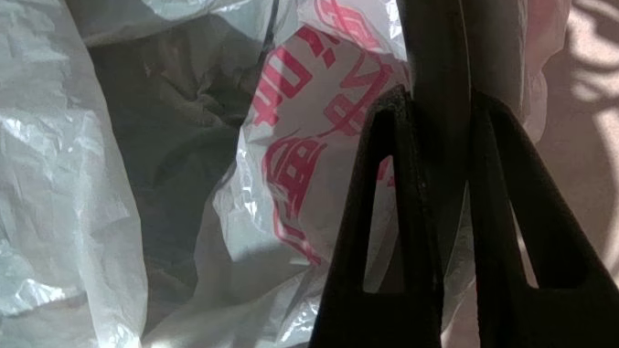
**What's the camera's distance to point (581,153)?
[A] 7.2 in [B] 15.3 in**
[B]

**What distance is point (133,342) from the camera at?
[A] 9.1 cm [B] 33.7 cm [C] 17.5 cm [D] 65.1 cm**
[C]

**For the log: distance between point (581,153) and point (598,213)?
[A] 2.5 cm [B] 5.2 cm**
[B]

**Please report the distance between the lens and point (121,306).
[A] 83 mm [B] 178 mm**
[B]

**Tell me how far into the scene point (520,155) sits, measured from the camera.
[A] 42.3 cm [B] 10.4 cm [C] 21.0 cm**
[B]

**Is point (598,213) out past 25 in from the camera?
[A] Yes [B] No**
[B]

